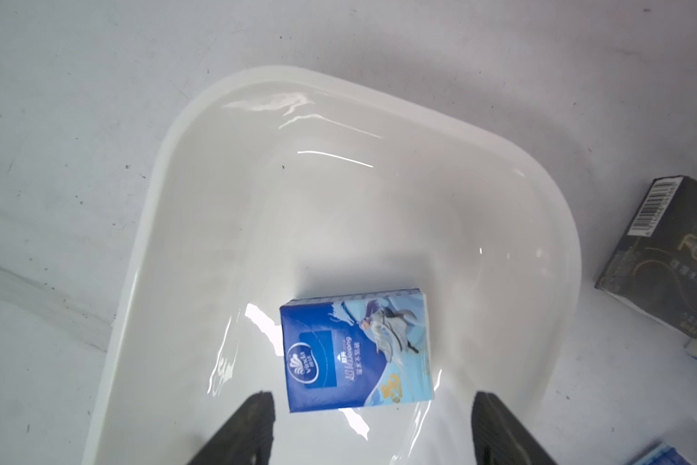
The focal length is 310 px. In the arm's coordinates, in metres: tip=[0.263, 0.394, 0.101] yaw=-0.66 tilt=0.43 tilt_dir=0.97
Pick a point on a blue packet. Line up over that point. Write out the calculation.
Blue packet: at (357, 350)
Going straight down, the gripper lands at: (378, 349)
Error right in the image ≈ -0.010 m
Error up in the image ≈ 0.000 m
Image right, in the arm's axes = (cos(yaw), sin(yaw)) = (cos(-0.66), sin(-0.66)) = (0.790, -0.613)
Image up, in the arm's axes = (-sin(yaw), cos(yaw)) = (0.613, 0.790)
Move = error right × image right + error up × image up = -0.010 × (0.790, -0.613) + 0.000 × (0.613, 0.790) = (-0.008, 0.006) m
New position = tip + move = (0.263, 0.394) + (-0.008, 0.006) = (0.255, 0.400) m
Distance to move = √((-0.008)² + 0.006²) = 0.010 m
Lined up before the move (within 0.02 m)? 0.010 < 0.02, so yes
